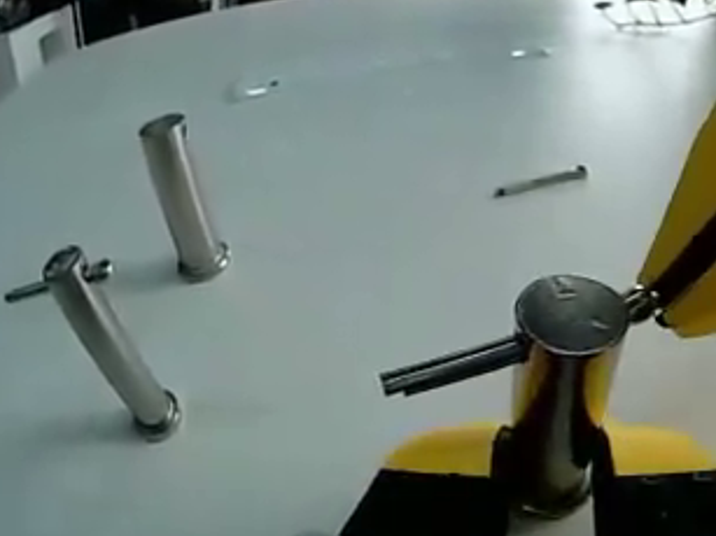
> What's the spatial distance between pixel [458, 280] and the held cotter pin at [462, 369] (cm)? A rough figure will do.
around 10 cm
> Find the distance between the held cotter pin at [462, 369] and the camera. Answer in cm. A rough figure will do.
around 8 cm
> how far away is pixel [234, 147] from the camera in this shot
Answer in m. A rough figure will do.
around 0.31 m
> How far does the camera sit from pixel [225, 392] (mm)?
around 159 mm
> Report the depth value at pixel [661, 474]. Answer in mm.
around 70 mm
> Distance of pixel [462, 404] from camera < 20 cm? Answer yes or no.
yes
